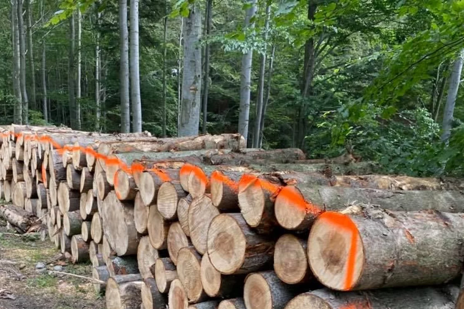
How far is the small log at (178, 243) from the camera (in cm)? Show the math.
Opposite edges: (175, 221), (175, 265)
Actual span: about 34.3 cm
Span in the image = 265 - 221 = 44 px
Focal length: about 400 px
Distance = focal length * actual span / span in the image = 400 * 34.3 / 44 = 311.8 cm
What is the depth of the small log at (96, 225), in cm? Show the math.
Opposite edges: (97, 211), (97, 243)
Actual span: about 36.3 cm
Span in the image = 243 - 211 = 32 px
Distance = focal length * actual span / span in the image = 400 * 36.3 / 32 = 453.7 cm
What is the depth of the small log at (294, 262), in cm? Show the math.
Opposite edges: (292, 234), (292, 284)
Actual span: about 26.5 cm
Span in the image = 284 - 234 = 50 px
Distance = focal length * actual span / span in the image = 400 * 26.5 / 50 = 212.0 cm
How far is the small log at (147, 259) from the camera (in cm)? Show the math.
Opposite edges: (146, 235), (146, 278)
Actual span: about 39.3 cm
Span in the image = 278 - 235 = 43 px
Distance = focal length * actual span / span in the image = 400 * 39.3 / 43 = 365.6 cm
